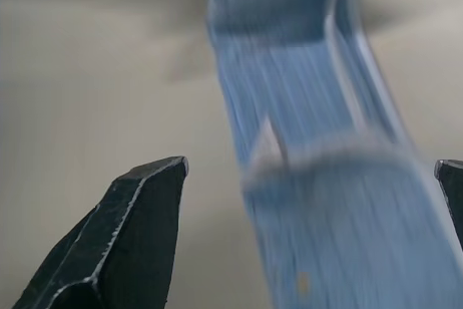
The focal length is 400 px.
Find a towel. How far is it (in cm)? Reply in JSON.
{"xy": [362, 267], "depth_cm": 21.1}
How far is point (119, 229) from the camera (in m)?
0.064
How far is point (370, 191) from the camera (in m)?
0.230
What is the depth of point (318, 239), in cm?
21.7
